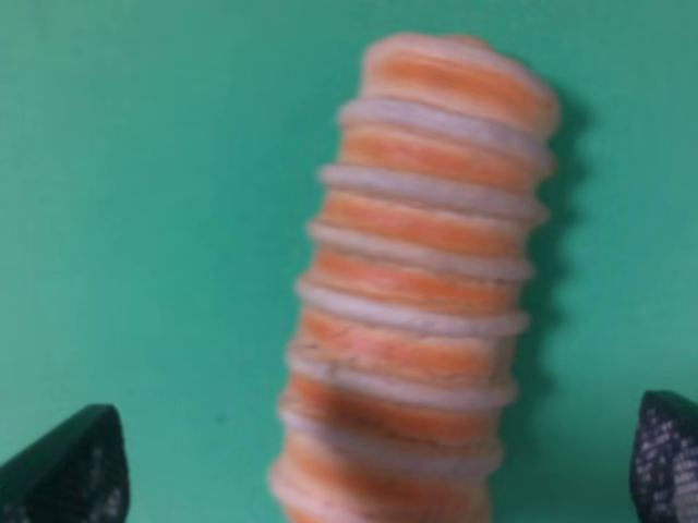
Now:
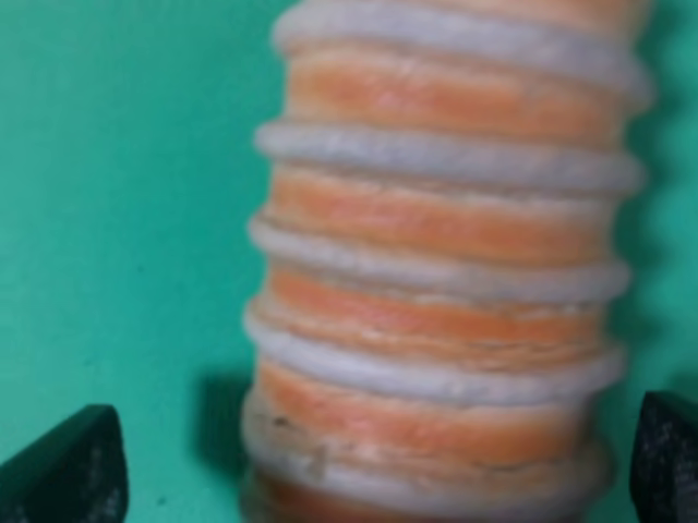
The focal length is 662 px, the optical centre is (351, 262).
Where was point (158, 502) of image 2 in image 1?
[221, 417]
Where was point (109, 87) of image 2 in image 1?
[222, 137]
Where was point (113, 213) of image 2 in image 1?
[215, 217]
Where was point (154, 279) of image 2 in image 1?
[236, 262]
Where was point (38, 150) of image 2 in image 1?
[171, 173]
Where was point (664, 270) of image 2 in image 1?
[569, 281]
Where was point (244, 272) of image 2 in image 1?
[296, 262]
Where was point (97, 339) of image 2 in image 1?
[194, 300]
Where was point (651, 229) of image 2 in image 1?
[562, 253]
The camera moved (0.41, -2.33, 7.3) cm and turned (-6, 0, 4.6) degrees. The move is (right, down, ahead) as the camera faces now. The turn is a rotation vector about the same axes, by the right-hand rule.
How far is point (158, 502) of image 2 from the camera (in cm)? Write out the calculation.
Match in image 1: (221, 417)
Lens distortion: small
Without the rotation = (221, 417) rotated by (6, 0, -4.6) degrees = (233, 355)
Disparity in y = 355 − 502 = -147 px
Pixels from centre = 355 − 262 = 93 px
Depth = (focal length × move down − pixels from centre × move ahead) ÷ disparity = (662 × (-2.33) − 93 × 7.3) ÷ (-147) = (-1542.46 − 678.9) ÷ (-147) = -2221.36 ÷ (-147) = 15.1 cm
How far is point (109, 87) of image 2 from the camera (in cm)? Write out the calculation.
Match in image 1: (222, 137)
Lens distortion: small
Without the rotation = (222, 137) rotated by (6, 0, -4.6) degrees = (206, 75)
Disparity in x = 206 − 109 = 97 px
Pixels from centre = 206 − 351 = -145 px
Depth = (focal length × move right − pixels from centre × move ahead) ÷ disparity = (662 × 0.41 − (-145) × 7.3) ÷ 97 = (271.42 − (-1058.5)) ÷ 97 = 1329.92 ÷ 97 = 13.7 cm
